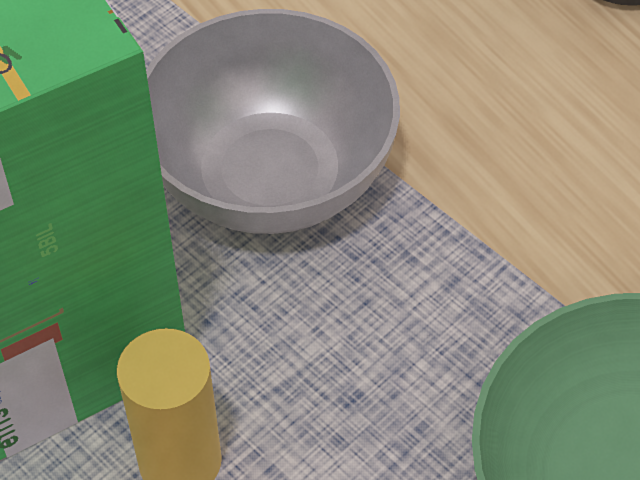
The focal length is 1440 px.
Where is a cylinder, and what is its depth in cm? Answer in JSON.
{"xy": [170, 406], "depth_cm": 52.9}
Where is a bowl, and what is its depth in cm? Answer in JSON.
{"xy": [271, 118], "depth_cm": 70.1}
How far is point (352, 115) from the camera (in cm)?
68.6
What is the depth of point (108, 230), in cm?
52.2
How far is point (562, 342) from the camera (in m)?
0.608
